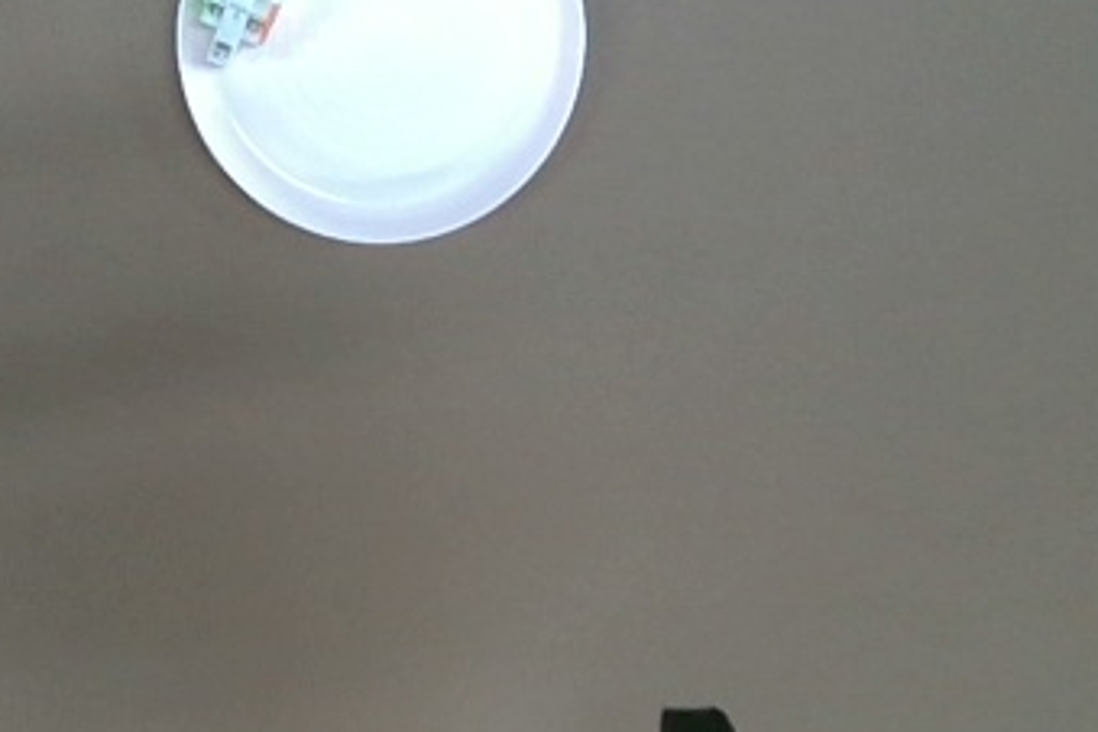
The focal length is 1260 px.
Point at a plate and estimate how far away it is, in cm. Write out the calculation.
Location: (406, 98)
Opposite edges: (176, 37), (584, 37)
Apparent size = 584 - 176 = 408 px
Real size: about 18.5 cm
Depth = focal length * real size / apparent size = 1260 * 18.5 / 408 = 57.1 cm
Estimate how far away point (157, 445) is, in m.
0.631
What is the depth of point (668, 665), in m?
0.669
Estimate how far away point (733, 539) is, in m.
0.650
